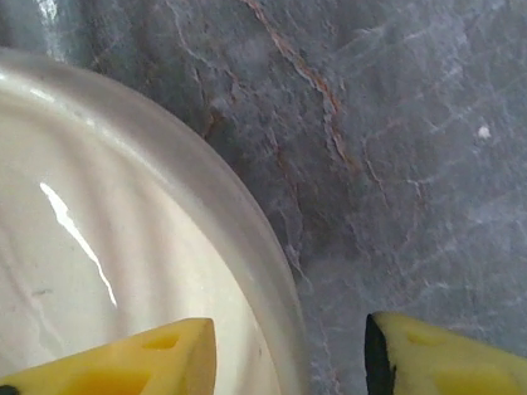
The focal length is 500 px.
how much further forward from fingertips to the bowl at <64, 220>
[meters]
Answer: ~0.036 m
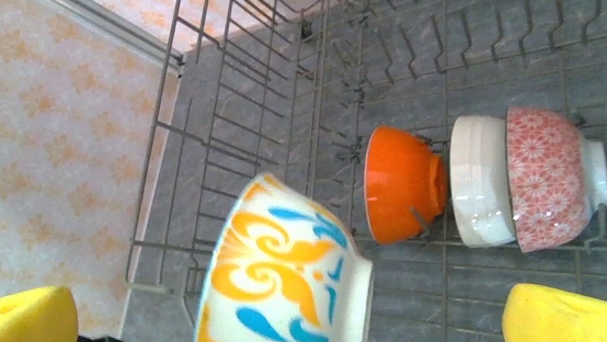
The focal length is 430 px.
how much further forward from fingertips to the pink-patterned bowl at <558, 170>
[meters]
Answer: ~0.182 m
